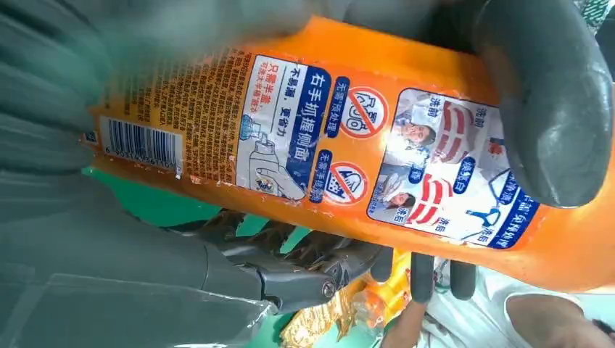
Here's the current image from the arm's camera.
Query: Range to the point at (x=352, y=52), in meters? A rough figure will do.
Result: about 0.09 meters
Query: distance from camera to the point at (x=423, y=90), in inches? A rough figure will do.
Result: about 4 inches
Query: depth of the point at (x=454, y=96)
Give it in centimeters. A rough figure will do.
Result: about 9 centimeters
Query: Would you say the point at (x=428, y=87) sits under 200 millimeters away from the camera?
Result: yep
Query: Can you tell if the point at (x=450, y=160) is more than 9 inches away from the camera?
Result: nope
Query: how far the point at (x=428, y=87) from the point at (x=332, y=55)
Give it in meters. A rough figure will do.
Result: about 0.03 meters
